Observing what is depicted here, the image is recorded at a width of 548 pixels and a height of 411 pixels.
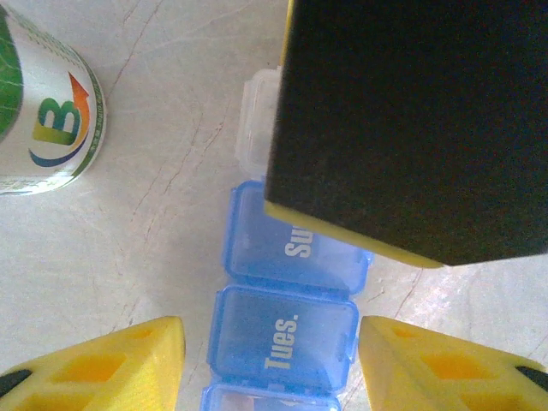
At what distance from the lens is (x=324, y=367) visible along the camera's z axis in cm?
9.4

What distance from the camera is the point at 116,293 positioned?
11.4cm

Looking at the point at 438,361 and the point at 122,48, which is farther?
the point at 122,48

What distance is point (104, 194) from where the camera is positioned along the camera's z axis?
11.1cm

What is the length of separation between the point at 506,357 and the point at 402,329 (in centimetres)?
2.0

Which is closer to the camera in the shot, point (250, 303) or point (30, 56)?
point (30, 56)

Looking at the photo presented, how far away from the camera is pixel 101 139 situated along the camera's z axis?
10.6 cm

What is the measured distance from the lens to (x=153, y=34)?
107mm

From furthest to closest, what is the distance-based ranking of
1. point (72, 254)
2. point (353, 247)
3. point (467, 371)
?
point (72, 254) → point (353, 247) → point (467, 371)

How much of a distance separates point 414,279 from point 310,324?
0.044 meters

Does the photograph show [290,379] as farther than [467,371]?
Yes

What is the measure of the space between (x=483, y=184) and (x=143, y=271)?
4.04 inches

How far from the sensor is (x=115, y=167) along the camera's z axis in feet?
0.361

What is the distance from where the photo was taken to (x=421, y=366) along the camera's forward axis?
6.1cm

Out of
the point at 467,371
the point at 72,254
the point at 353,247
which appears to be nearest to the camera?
the point at 467,371

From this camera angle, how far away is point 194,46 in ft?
0.351

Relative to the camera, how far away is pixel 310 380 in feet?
0.309

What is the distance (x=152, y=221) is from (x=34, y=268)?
44 mm

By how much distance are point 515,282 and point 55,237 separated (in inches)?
6.20

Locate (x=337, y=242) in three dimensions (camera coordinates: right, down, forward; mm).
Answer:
(18, 10, 89)

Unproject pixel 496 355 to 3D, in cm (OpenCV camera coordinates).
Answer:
(4.3, 2.8, 6.3)

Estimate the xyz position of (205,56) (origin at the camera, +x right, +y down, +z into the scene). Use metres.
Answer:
(-0.020, -0.048, 0.107)

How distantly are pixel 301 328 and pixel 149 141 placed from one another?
0.075m
